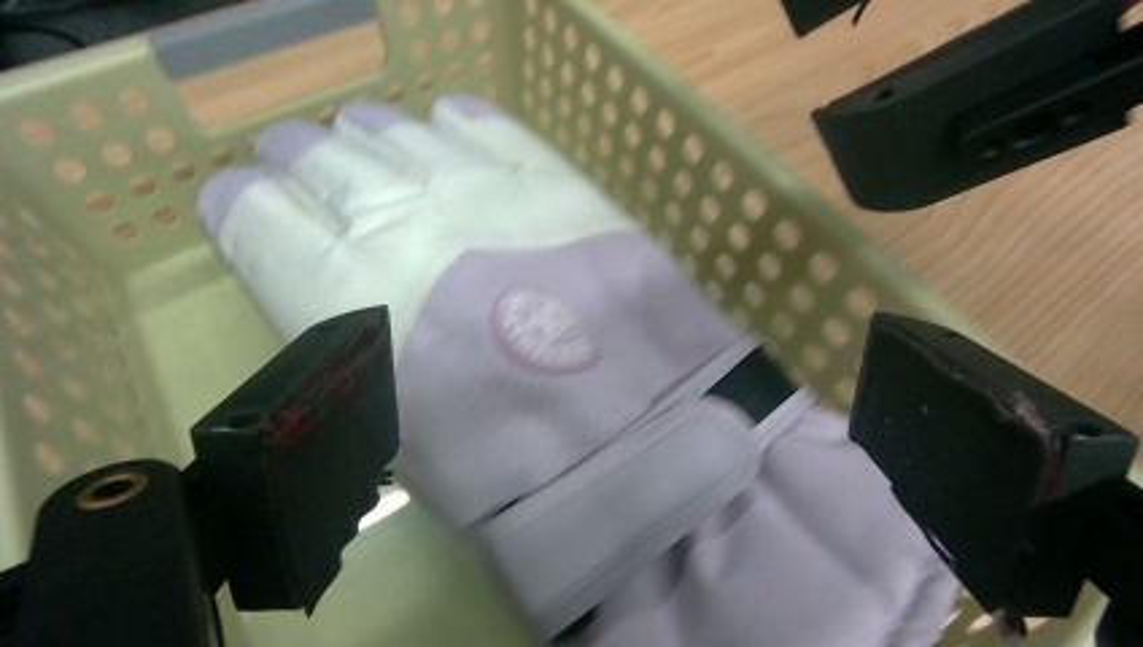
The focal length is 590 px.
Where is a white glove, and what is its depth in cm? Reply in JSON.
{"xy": [578, 456], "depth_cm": 14.0}
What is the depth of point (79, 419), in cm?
16.4
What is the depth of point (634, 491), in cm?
13.2
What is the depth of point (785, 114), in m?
0.32
